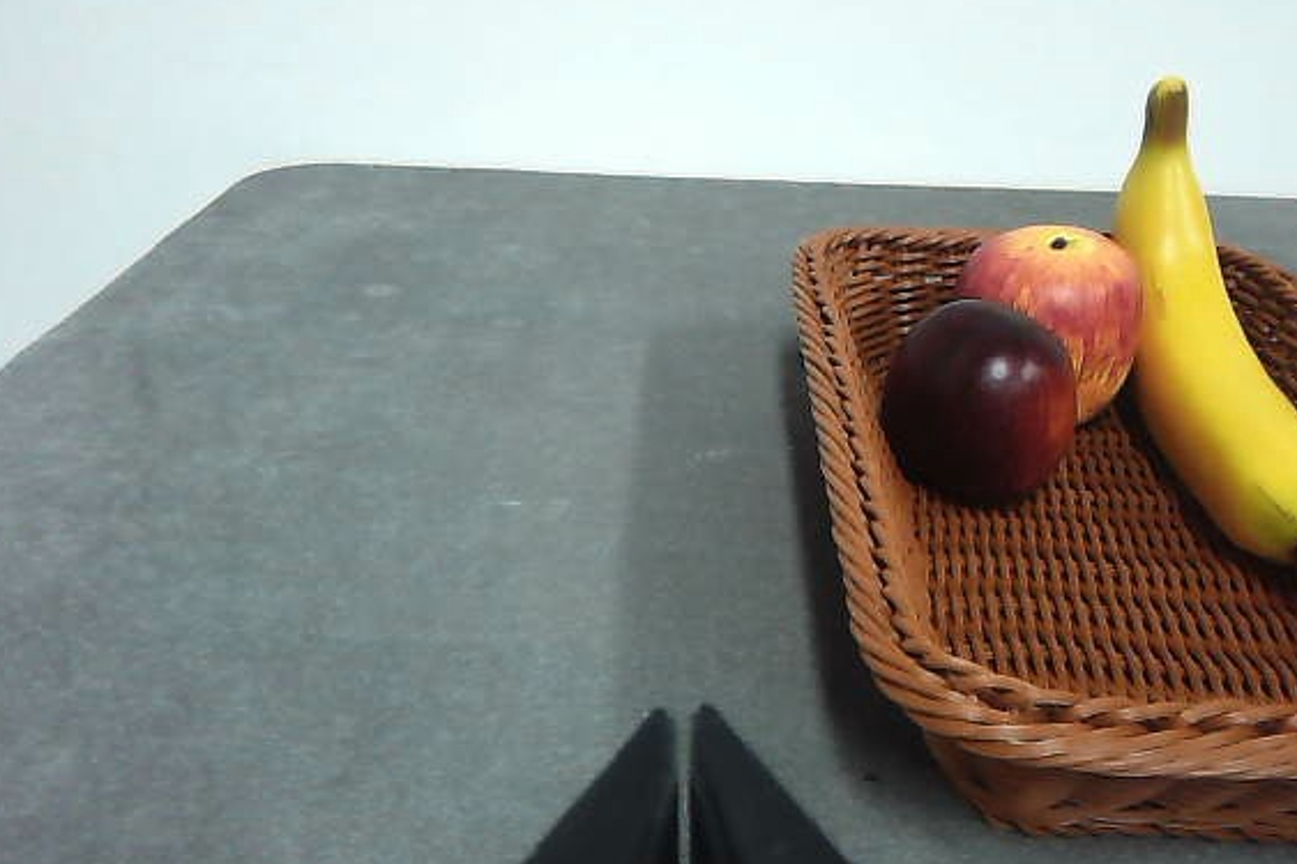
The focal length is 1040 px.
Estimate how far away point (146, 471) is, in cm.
37.5
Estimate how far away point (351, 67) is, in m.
0.658
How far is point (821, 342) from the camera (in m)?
0.350
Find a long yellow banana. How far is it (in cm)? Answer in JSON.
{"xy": [1229, 429], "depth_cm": 33.8}
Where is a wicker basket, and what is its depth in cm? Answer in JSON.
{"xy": [1106, 671], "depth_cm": 29.2}
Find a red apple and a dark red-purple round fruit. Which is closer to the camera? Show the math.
Red apple: pixel (1060, 273), depth ~ 36.9 cm
Dark red-purple round fruit: pixel (982, 388), depth ~ 32.9 cm
Comparison: 32.9 < 36.9
Closer to the camera: dark red-purple round fruit
